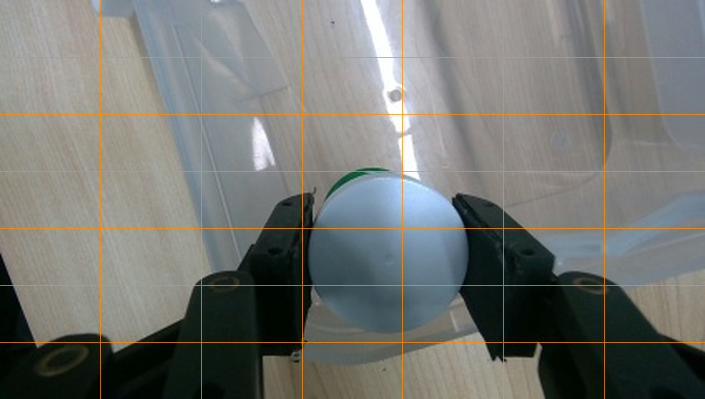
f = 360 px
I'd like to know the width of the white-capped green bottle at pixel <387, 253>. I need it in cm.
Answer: roughly 3.9 cm
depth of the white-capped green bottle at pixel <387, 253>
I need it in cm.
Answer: That's 8.8 cm.
